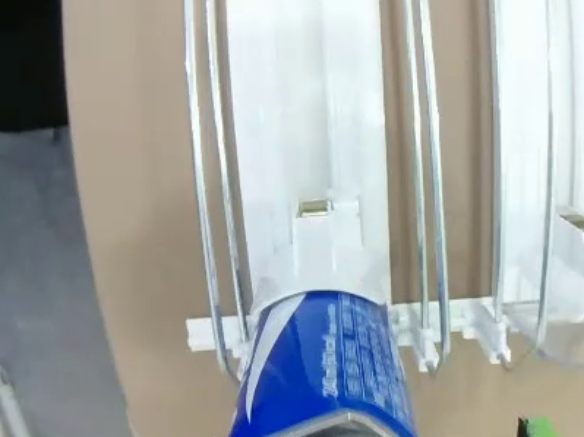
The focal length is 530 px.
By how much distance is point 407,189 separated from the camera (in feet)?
0.773

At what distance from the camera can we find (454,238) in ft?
0.784

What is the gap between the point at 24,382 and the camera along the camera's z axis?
132.3cm

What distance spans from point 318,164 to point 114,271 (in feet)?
0.370

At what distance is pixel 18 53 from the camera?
71.2 centimetres

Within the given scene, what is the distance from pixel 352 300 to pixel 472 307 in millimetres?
103

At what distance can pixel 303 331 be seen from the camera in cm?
14.5

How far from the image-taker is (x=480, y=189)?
0.233 metres

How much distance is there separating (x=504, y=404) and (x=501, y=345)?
0.065 meters

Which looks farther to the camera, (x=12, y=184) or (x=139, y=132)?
(x=12, y=184)

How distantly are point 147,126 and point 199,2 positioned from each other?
61 mm

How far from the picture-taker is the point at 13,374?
1.320 meters

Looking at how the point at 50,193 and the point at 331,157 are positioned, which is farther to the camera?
the point at 50,193

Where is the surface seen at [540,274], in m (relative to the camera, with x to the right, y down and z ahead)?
(0.115, 0.024, 0.226)

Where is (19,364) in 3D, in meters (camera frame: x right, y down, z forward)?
(-0.773, 0.376, 1.312)

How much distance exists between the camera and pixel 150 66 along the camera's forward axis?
232mm

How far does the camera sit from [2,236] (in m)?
1.236

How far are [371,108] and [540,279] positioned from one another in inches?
4.36

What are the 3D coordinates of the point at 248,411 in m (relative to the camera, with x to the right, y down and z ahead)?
(-0.011, 0.046, 0.122)

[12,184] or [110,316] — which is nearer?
[110,316]

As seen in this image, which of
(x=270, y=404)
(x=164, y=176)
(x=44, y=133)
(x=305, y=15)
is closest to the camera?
(x=270, y=404)

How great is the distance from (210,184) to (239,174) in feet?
0.048

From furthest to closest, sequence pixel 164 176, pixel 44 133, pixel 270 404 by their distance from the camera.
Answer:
pixel 44 133
pixel 164 176
pixel 270 404
